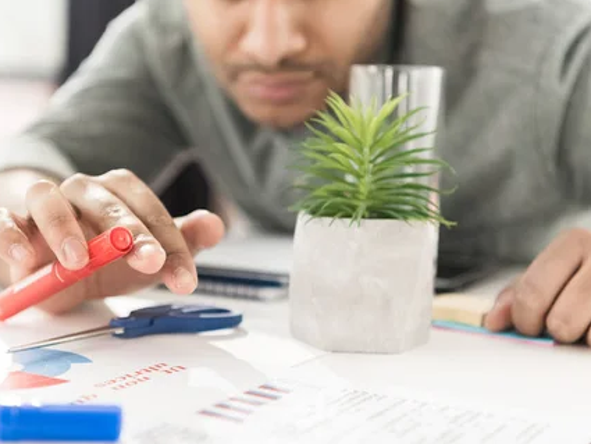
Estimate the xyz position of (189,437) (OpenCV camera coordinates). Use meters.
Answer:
(-0.05, 0.11, 0.45)

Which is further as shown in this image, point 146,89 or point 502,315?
point 146,89

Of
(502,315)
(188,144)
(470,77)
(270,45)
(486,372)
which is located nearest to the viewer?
(486,372)

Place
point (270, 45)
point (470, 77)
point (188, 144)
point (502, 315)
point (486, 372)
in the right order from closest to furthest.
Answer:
point (486, 372), point (502, 315), point (270, 45), point (470, 77), point (188, 144)

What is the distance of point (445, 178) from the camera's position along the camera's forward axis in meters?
1.17

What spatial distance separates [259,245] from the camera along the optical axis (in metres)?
1.16

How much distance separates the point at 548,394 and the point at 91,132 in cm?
80

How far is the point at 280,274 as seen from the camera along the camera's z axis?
85 cm

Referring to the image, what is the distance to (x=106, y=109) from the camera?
49.2 inches

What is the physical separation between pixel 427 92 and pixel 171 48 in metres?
0.57

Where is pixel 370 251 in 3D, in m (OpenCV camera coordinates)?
(0.05, 0.02, 0.62)

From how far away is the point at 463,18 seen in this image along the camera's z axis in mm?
1152

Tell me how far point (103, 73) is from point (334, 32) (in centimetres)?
43

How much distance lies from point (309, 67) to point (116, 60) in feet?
1.37

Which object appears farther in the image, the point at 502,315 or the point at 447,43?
the point at 447,43

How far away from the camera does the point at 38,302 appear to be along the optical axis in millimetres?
682

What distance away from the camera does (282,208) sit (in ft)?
4.24

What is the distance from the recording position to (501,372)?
607 millimetres

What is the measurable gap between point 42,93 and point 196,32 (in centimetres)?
127

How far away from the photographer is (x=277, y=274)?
0.85 meters

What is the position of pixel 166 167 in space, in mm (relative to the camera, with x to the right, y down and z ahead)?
(-198, -83, 1370)

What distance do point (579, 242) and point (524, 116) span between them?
1.38 feet

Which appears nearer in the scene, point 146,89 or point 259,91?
point 259,91
